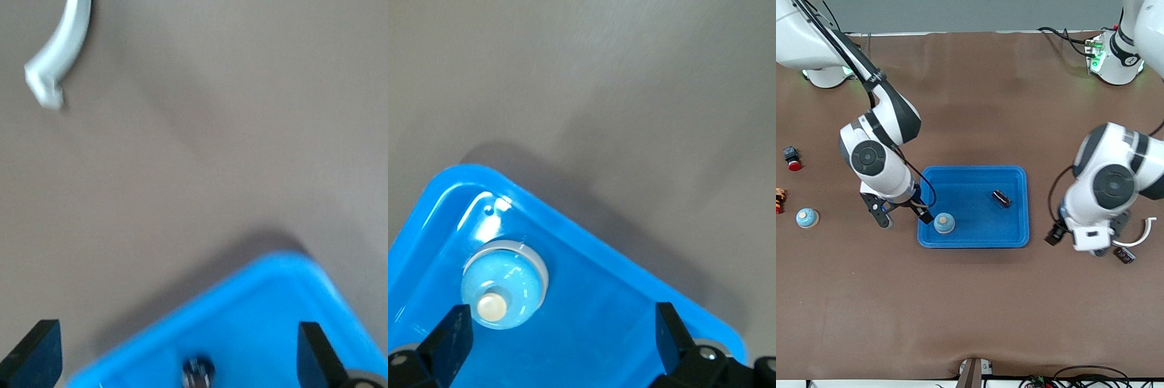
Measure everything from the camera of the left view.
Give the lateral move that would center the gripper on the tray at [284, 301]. 7.8 cm to the right.
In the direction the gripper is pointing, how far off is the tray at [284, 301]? 17.5 cm.
